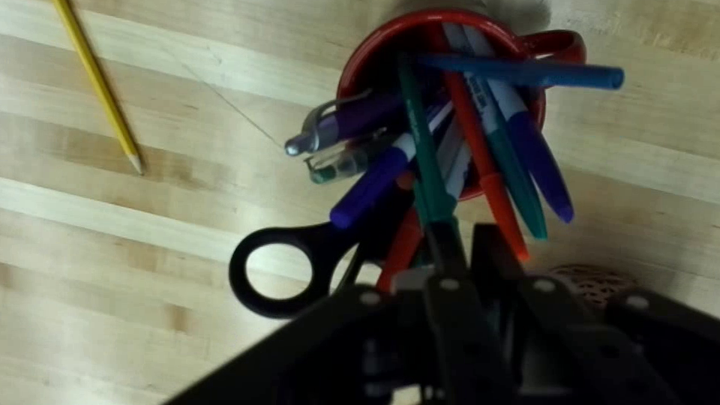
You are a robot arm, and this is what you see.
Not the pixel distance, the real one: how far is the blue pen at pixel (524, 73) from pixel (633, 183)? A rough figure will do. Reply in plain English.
Taking depth into account, the blue pen at pixel (524, 73) and pixel (633, 183) are 16 cm apart.
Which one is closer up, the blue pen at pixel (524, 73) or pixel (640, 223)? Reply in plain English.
Looking at the blue pen at pixel (524, 73) and pixel (640, 223), what sits nearer the lens is the blue pen at pixel (524, 73).
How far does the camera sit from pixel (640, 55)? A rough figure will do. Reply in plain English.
From the lens, pixel (640, 55) is about 30 cm away.
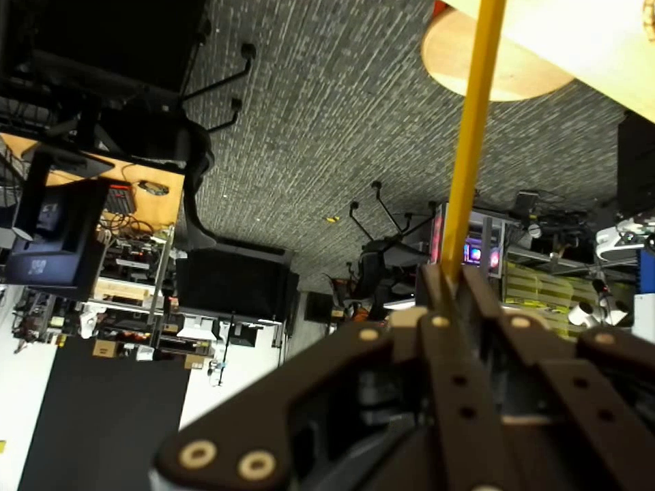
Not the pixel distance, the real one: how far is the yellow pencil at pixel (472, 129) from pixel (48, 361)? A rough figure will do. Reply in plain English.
Taking depth into account, the yellow pencil at pixel (472, 129) and pixel (48, 361) are 720 cm apart.
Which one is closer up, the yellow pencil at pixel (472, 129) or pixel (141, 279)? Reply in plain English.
Looking at the yellow pencil at pixel (472, 129) and pixel (141, 279), what sits nearer the lens is the yellow pencil at pixel (472, 129).
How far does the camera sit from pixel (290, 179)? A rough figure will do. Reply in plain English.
From the lens, pixel (290, 179) is about 373 cm away.
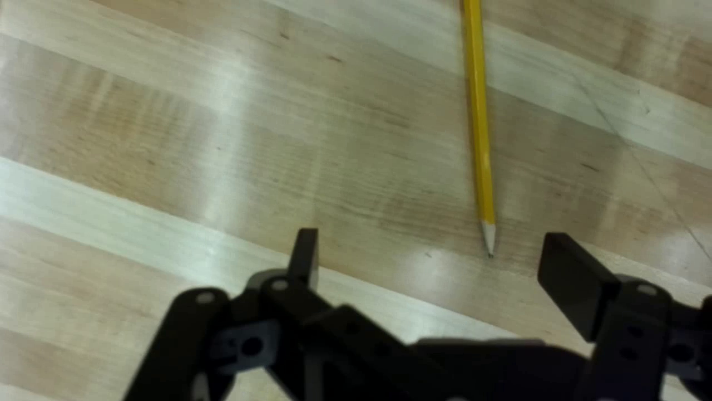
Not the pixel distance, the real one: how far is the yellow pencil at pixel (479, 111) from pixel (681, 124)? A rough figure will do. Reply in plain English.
Taking depth into account, the yellow pencil at pixel (479, 111) and pixel (681, 124) are 10 cm apart.
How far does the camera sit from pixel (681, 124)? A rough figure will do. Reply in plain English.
From the lens, pixel (681, 124) is about 19 cm away.
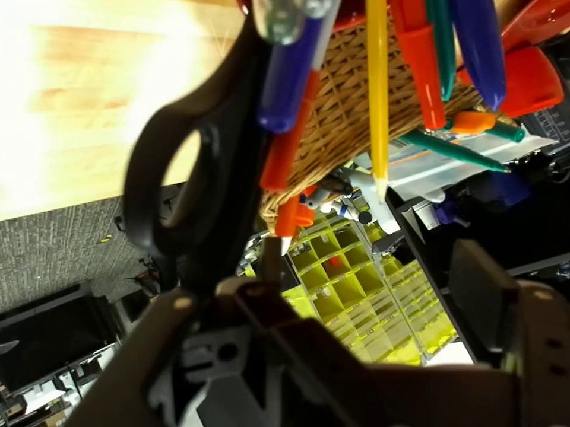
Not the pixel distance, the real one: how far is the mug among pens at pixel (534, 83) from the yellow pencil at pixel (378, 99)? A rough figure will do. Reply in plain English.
Taking depth into account, the mug among pens at pixel (534, 83) and the yellow pencil at pixel (378, 99) are 52 cm apart.
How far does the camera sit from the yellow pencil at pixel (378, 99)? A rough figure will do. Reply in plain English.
From the lens, the yellow pencil at pixel (378, 99) is about 15 cm away.
